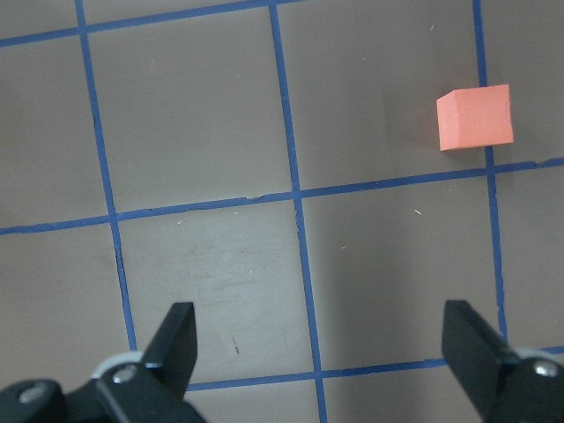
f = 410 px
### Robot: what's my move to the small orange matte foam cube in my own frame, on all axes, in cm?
right: 18.2, up: 8.0, forward: 31.2

